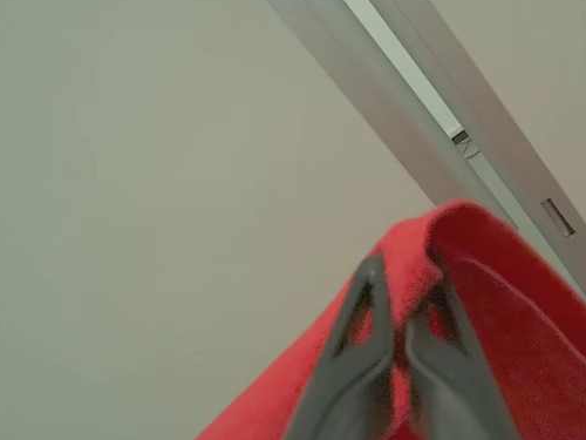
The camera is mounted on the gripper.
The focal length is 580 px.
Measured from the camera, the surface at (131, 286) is 0.531 metres away.
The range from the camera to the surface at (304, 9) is 0.395 metres.
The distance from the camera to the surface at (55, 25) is 0.451 metres.
